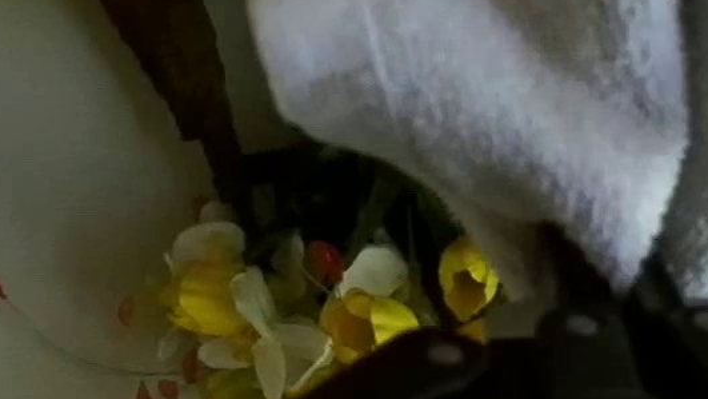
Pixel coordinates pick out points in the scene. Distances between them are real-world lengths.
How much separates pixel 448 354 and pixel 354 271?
0.45 metres

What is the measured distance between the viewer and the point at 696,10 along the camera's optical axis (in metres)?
0.13

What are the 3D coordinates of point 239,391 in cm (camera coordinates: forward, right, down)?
(67.4, -7.6, 12.9)

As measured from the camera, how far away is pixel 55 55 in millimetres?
703

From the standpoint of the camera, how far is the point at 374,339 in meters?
0.48

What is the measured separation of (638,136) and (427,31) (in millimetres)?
33

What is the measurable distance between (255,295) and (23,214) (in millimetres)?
196

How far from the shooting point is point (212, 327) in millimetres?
582

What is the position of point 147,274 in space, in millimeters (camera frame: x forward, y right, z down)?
(696, -142, 51)

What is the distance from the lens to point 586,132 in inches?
5.22

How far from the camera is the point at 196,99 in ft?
2.23

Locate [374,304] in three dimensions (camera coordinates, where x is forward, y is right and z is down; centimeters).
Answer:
(48.8, 1.1, 5.2)

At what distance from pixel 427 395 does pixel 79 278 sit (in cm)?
60.4

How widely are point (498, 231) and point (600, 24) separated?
0.119ft

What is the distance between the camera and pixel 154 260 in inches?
27.54

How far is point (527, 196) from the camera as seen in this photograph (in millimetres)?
138

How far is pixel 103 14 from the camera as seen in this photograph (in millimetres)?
720
